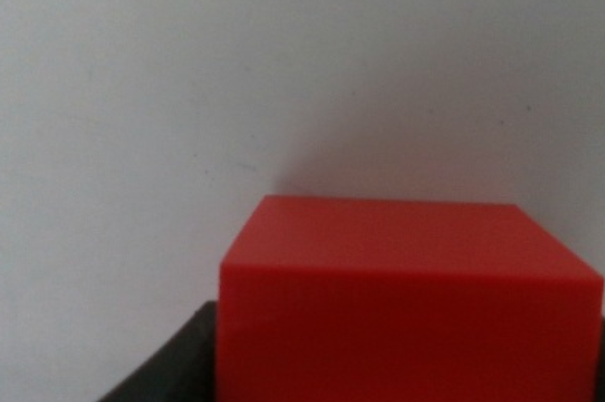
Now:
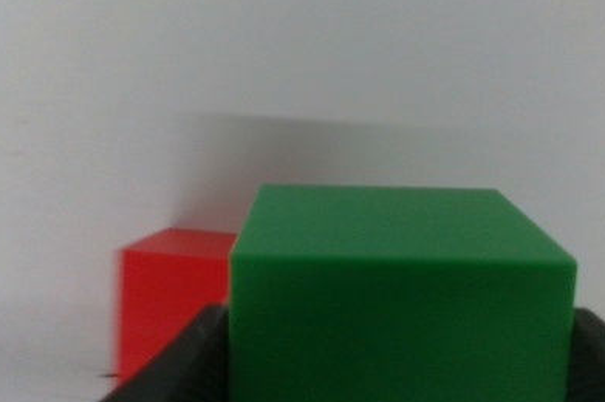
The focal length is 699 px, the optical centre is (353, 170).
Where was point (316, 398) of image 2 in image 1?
moved
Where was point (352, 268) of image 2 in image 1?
moved
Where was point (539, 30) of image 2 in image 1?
out of view
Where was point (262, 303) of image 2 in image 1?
moved
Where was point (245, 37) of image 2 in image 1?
out of view
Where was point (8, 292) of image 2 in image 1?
out of view
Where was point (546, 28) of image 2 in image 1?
out of view
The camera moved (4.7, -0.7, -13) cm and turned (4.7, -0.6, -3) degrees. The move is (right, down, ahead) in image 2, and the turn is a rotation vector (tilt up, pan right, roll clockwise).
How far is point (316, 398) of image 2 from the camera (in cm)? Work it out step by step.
Match in image 1: it moved, so can't triangulate
Depth by eye ≈ 11.1 cm
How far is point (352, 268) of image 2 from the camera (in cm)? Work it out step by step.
Match in image 1: it moved, so can't triangulate
Depth by eye ≈ 11.0 cm
